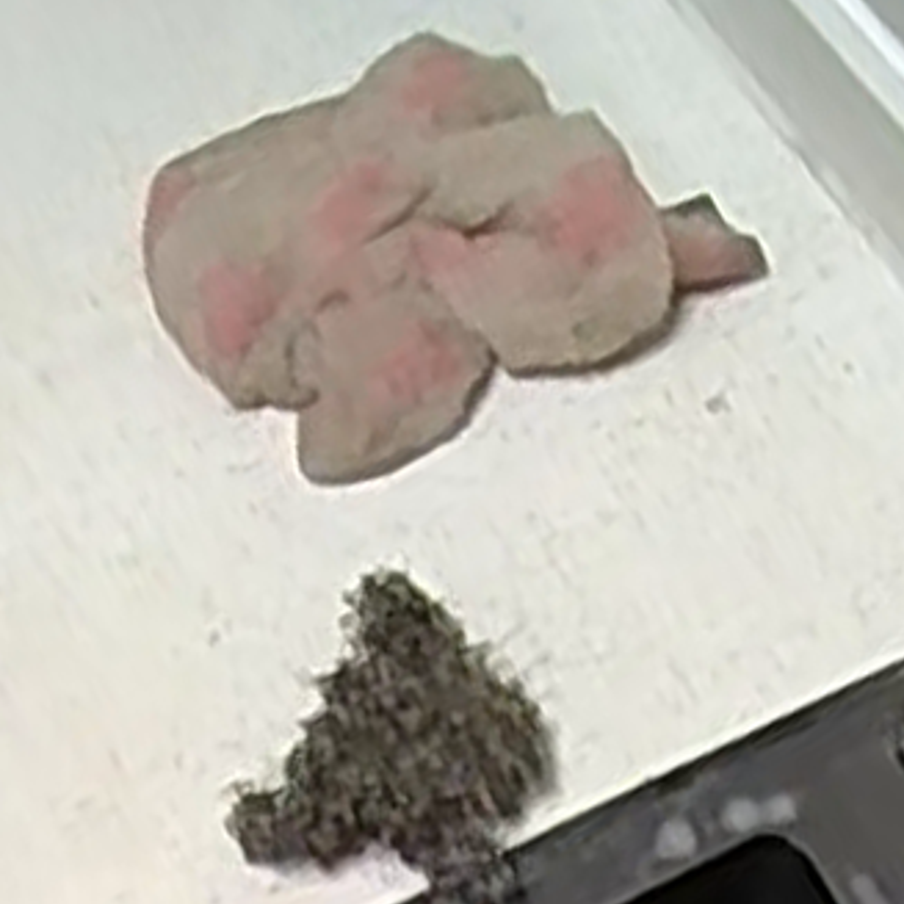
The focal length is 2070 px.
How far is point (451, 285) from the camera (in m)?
0.597
